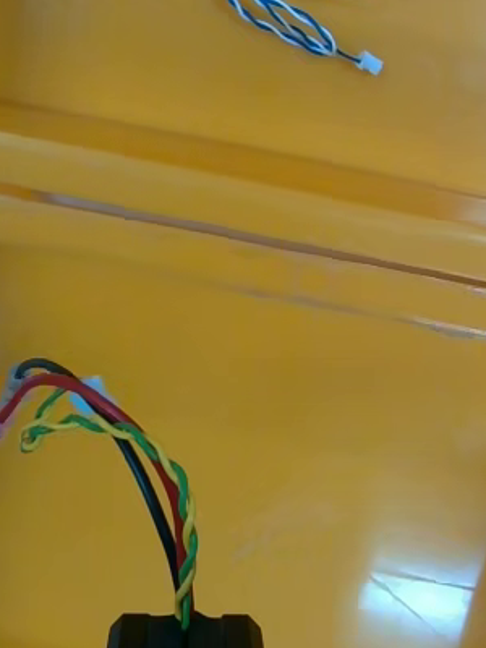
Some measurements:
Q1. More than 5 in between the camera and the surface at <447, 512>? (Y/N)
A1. Y.

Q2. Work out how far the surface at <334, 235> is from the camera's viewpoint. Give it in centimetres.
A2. Approx. 19.3 cm.

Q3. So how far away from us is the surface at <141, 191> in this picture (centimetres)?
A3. Approx. 18.9 cm.

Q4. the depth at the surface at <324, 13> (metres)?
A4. Approx. 0.231 m.

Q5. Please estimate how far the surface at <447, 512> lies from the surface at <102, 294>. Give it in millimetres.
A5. Approx. 183 mm.

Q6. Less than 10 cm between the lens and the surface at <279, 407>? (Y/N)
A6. N.

